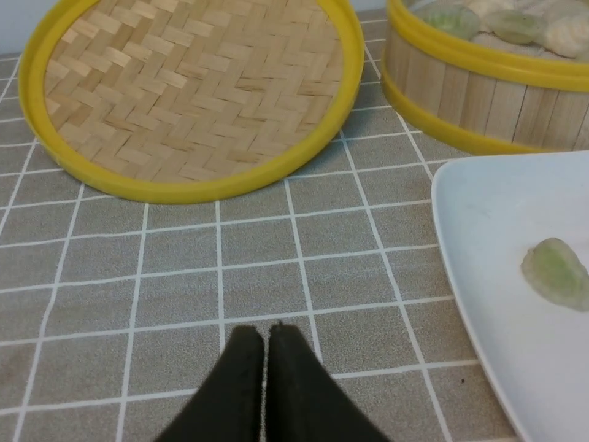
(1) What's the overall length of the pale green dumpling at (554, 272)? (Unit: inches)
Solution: 1.5 in
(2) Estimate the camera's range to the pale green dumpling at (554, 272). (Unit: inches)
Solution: 11.0 in
